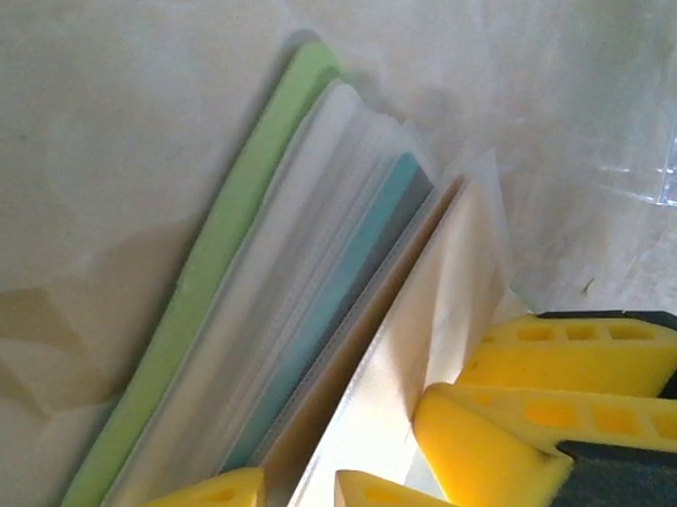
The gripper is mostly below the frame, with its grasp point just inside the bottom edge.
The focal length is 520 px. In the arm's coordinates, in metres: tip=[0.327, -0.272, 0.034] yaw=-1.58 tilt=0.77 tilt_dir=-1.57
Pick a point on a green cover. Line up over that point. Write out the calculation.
Green cover: pixel (312, 67)
Spot straight below the gripper: (270, 471)
Gap right in the image: about 0.017 m
Gap up in the image: about 0.070 m
Image right, in the arm's axes = (cos(yaw), sin(yaw)) = (cos(-1.58), sin(-1.58)) = (-0.009, -1.000)
Image up, in the arm's axes = (-sin(yaw), cos(yaw)) = (1.000, -0.009)
Move = gap right * image right + gap up * image up = 0.017 * (-0.009, -1.000) + 0.070 * (1.000, -0.009) = (0.070, -0.018) m
Target = tip + move = (0.327, -0.272) + (0.070, -0.018) = (0.397, -0.290) m
Distance to move = sqrt(0.070^2 + (-0.018)^2) = 0.072 m
Already lined up (within 0.02 m)? 0.072 >= 0.02, so no
